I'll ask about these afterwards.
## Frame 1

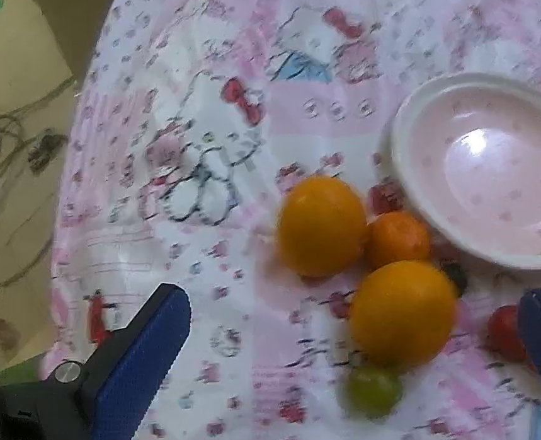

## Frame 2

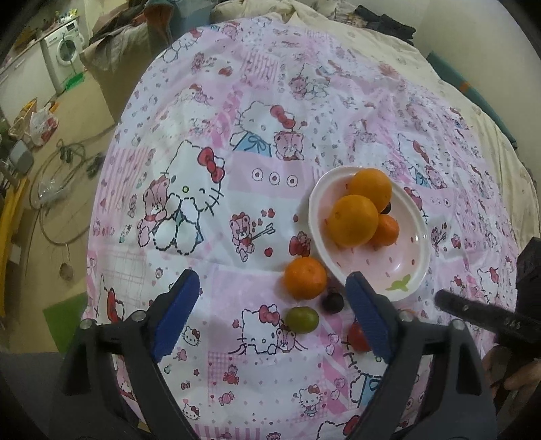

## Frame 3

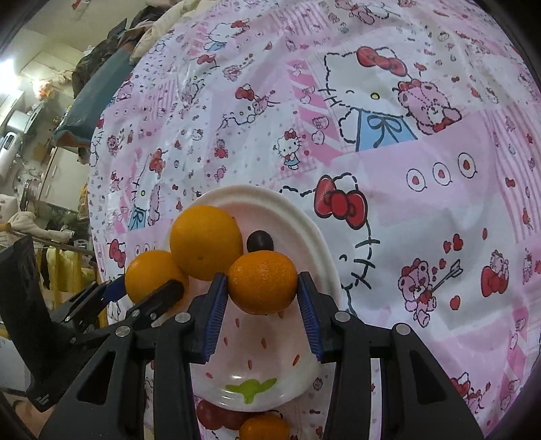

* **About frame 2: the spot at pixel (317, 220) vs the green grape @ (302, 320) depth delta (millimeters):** 57
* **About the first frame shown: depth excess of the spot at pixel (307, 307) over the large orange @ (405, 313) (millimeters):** 47
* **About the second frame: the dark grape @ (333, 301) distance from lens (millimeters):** 203
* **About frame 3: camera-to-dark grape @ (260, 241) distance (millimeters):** 165
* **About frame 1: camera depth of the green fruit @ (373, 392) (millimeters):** 192
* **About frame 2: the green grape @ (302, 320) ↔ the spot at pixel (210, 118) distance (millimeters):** 281
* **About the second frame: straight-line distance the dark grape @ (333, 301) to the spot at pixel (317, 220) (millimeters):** 94
